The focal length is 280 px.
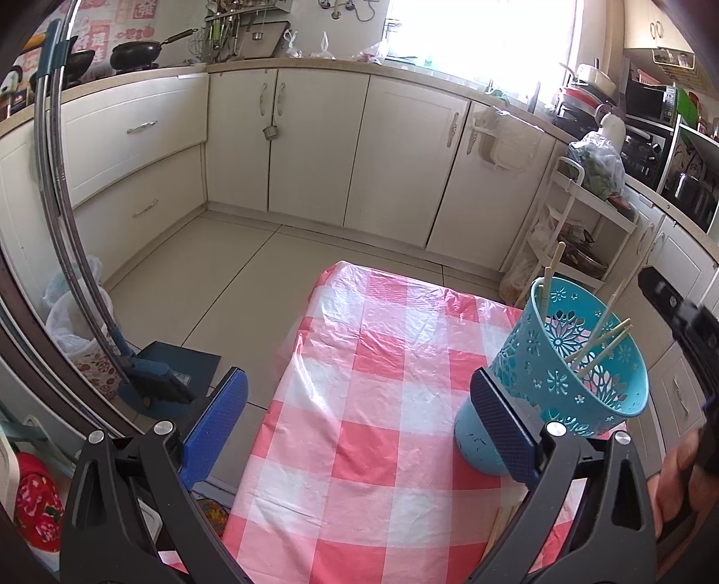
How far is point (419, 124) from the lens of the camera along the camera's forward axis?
85.0 centimetres

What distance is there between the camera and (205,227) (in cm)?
116.8

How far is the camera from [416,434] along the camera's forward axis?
9.09 inches

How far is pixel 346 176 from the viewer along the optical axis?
41.03 inches

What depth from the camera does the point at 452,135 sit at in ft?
2.772

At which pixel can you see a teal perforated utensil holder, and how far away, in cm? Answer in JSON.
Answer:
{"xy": [566, 382], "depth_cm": 11.4}

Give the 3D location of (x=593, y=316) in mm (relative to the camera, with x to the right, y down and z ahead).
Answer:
(212, 23, 180)

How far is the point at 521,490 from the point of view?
0.610ft

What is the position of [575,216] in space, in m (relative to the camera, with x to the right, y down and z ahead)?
(0.906, -0.312, 0.855)

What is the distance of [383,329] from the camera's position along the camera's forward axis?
322 millimetres

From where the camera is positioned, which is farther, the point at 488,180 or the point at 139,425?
the point at 488,180

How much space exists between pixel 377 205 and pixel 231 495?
1101 millimetres

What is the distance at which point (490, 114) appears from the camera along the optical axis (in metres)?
0.709

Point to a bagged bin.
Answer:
[76,324]

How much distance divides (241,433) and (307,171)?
97.7cm

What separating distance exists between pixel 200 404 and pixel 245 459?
594 millimetres

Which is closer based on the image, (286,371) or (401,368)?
(286,371)

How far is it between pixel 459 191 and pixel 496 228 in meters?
0.227

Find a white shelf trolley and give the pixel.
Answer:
(597,202)

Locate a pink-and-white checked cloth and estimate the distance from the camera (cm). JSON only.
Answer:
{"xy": [382, 404], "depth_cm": 25.0}

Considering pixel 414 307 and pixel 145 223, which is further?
pixel 145 223
